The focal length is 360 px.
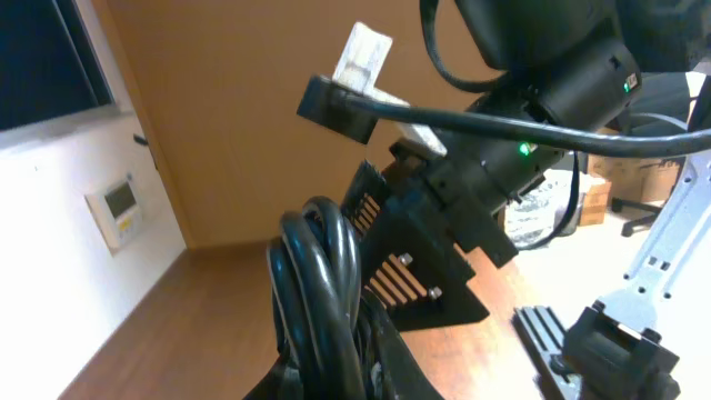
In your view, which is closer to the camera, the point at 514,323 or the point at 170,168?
the point at 514,323

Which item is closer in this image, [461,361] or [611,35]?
[611,35]

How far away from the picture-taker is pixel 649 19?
6.95 inches

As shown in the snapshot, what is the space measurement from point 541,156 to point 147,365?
69.4cm

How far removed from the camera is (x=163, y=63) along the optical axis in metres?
0.810

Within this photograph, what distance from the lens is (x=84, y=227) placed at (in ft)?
2.168

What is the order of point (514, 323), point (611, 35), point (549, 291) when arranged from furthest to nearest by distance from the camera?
point (549, 291) → point (514, 323) → point (611, 35)

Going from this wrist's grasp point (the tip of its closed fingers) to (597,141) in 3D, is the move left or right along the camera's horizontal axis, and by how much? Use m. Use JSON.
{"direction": "right", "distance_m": 0.080}

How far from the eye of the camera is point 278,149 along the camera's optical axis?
87.7 centimetres

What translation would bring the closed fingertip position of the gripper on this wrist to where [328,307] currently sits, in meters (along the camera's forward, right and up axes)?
(-0.028, -0.004, 0.014)

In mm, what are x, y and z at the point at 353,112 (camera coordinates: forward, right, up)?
(185, -1, 45)

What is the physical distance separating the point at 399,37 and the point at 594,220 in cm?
214.4

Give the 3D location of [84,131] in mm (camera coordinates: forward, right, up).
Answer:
(689, -523, 133)

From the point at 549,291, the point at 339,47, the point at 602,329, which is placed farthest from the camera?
the point at 339,47

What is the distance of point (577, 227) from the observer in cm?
226.9

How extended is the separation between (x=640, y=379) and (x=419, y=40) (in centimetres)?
67.1

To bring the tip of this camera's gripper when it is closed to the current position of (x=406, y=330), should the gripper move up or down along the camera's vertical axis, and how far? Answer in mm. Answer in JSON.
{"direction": "down", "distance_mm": 28}

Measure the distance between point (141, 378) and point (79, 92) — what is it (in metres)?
0.597

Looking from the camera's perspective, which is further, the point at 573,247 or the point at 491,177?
the point at 573,247

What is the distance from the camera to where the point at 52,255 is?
59.0 centimetres

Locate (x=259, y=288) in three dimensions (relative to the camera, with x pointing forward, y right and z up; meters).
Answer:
(0.772, -0.208, -0.188)

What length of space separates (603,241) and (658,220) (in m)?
2.116

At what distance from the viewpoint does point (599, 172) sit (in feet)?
7.629

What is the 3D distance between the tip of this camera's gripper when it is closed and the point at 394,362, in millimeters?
31

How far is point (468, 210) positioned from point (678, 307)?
0.315 m

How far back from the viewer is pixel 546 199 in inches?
80.51

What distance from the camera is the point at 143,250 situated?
0.811 metres
